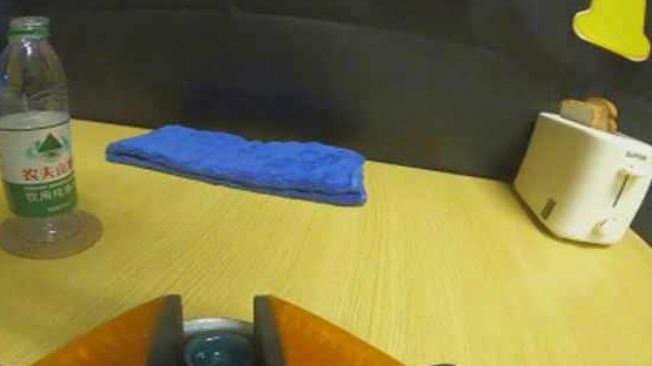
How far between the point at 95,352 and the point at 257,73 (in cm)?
51.2

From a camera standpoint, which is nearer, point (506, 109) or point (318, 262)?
point (318, 262)

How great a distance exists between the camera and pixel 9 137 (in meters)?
0.191

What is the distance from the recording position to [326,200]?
0.429m

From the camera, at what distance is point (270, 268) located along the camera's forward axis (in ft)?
0.933

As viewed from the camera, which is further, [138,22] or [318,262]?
[138,22]

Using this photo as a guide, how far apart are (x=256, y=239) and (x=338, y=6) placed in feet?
1.209

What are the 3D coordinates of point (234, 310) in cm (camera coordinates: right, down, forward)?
(-5.5, 9.5, 22.7)

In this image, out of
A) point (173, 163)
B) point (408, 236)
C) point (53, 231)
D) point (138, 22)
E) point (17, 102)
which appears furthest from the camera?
point (138, 22)

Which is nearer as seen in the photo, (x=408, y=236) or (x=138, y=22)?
(x=408, y=236)

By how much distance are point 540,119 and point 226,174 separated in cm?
47.9

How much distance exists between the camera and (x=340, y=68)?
51.8 centimetres

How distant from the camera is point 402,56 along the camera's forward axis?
50.0 cm

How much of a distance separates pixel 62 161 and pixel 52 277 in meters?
0.100

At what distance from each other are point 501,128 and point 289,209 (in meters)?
0.373

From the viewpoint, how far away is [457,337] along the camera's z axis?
23.4cm

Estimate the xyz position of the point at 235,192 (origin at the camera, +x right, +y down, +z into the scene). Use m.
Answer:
(-0.099, 0.013, 0.405)

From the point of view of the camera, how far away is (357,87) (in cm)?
53.2

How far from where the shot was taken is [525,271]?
13.07 inches

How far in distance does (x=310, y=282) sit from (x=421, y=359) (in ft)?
0.356

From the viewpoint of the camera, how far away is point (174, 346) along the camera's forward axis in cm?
9.8

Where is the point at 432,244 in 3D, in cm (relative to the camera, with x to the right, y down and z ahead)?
(11.0, 6.9, 36.5)

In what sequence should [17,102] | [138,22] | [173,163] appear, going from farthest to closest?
[138,22]
[173,163]
[17,102]
